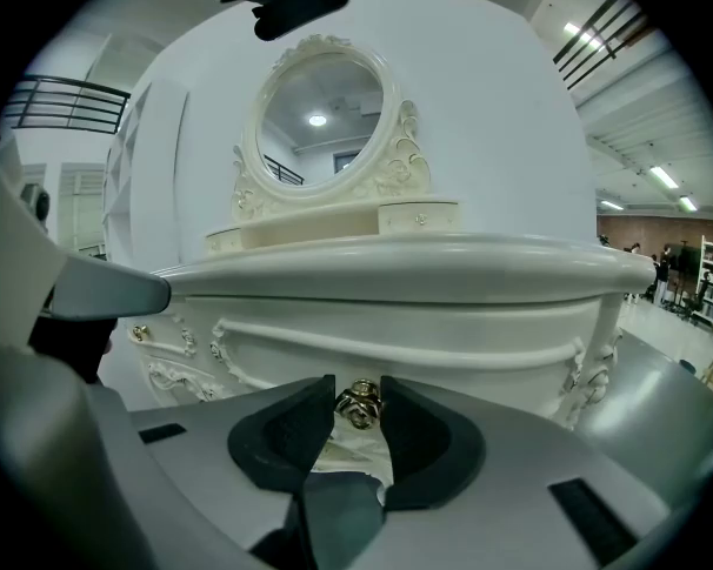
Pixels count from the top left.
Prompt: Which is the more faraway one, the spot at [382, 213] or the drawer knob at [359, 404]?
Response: spot at [382, 213]

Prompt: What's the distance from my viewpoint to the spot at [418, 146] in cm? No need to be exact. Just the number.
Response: 40

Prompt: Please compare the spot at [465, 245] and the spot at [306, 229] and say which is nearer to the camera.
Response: spot at [465, 245]

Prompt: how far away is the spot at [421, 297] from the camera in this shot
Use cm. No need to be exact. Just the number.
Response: 8

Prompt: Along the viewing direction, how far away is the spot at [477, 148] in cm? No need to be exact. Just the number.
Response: 37

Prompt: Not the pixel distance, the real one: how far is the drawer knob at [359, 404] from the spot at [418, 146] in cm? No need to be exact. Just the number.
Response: 57

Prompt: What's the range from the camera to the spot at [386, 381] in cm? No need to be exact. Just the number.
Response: 9

